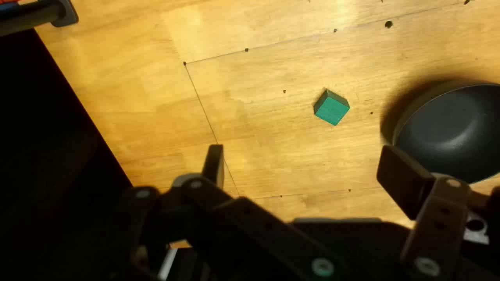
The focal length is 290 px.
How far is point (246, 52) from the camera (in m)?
0.46
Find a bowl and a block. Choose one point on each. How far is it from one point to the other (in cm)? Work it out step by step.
Bowl: pixel (449, 120), depth: about 48.1 cm
Block: pixel (331, 109), depth: about 46.7 cm
Gap across the image: about 20.2 cm
Depth gap = 48.1 - 46.7 = 1.4 cm
Distance = sqrt(gap across the image^2 + depth gap^2) = sqrt(20.2^2 + 1.4^2) = 20.2 cm
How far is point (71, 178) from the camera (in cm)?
51.9
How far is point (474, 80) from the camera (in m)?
0.43
